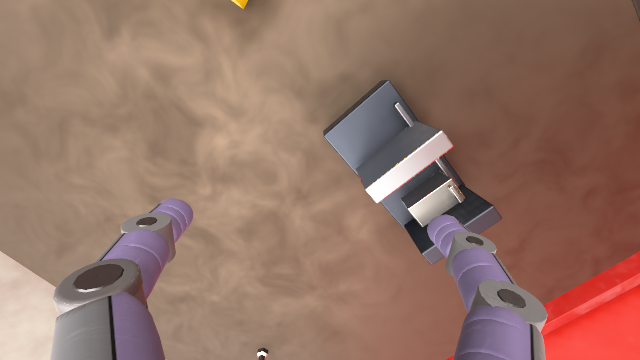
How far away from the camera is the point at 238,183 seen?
30.2 cm

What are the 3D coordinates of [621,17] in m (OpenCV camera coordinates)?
(0.288, -0.155, 0.251)

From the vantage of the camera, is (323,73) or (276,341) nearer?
(323,73)

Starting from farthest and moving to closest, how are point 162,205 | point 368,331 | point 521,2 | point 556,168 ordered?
point 368,331 > point 556,168 > point 521,2 > point 162,205

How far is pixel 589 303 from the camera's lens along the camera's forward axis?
604mm

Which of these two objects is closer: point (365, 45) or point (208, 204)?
point (365, 45)

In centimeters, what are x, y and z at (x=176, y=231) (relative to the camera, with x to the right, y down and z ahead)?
(-6.3, 2.2, 11.5)

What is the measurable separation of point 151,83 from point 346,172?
221mm

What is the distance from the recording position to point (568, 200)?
0.315 m

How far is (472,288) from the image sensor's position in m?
0.089

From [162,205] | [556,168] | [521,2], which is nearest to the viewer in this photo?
[162,205]

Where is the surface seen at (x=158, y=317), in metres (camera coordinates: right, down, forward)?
(-0.225, 0.192, 0.367)

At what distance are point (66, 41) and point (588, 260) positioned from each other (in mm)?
647

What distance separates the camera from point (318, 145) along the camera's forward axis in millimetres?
288

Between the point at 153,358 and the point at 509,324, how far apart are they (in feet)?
0.287

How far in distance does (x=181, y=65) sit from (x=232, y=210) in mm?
162

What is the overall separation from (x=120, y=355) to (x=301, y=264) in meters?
0.296

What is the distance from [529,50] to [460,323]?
1.166 ft

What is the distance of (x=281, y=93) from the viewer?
0.884ft

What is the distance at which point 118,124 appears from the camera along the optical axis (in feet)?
0.910

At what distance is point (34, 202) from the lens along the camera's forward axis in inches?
12.04

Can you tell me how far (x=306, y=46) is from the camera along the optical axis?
255 millimetres

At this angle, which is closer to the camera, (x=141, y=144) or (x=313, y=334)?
(x=141, y=144)
